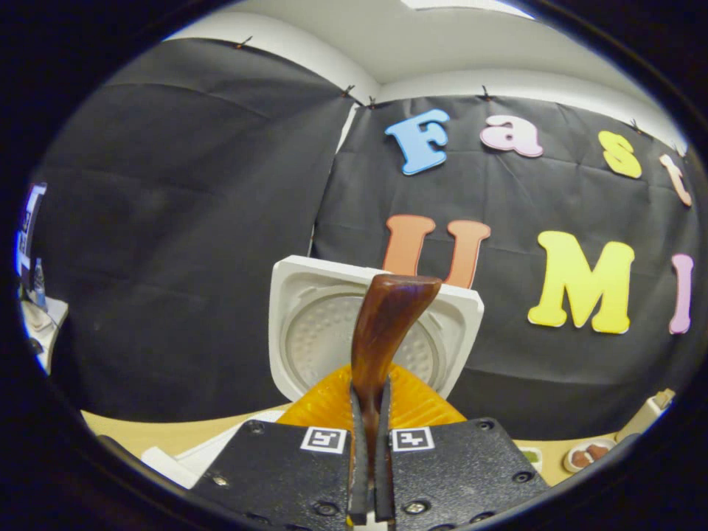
viewer distance to point column 371, row 150 ... 928 millimeters.
depth to point column 186, row 157 ... 516 millimeters.
point column 384, row 135 distance from lens ... 912 millimeters.
nearest pick (point column 495, row 401, point column 284, row 103) ... Point column 495, row 401.
closer: point column 509, row 252 or point column 352, row 422 ... Point column 352, row 422.
